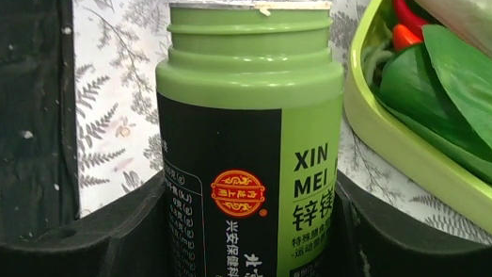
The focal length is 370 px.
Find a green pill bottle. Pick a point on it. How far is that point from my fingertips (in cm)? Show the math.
Where the fingertips would meet: at (251, 166), depth ≈ 14.9 cm
Green pill bottle: at (249, 79), depth ≈ 7.6 cm
Forward = object depth − fingertip depth = 7.6 − 14.9 = -7.3 cm
Right of the fingertips ≈ 0.0 cm
Down from the fingertips ≈ -2.7 cm
Straight-line distance = √(forward² + right² + down²) = √((-7.3)² + 0.0² + (-2.7)²) = 7.8 cm
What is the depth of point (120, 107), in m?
0.322
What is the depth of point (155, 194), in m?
0.103
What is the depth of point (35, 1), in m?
0.354
